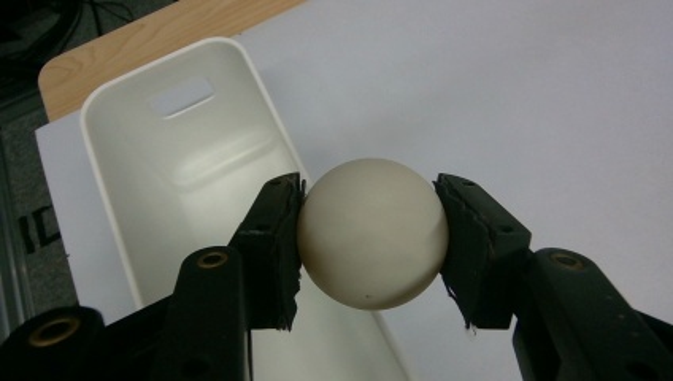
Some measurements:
1. Tell me how wide the white ball at pixel <372, 226> is.
[A] 0.039 metres
[B] 0.181 metres
[C] 0.065 metres
[D] 0.108 metres
[A] 0.039 metres
2. Depth reading at the white ball at pixel <372, 226>?
[A] 0.197 metres
[B] 0.127 metres
[C] 0.083 metres
[C] 0.083 metres
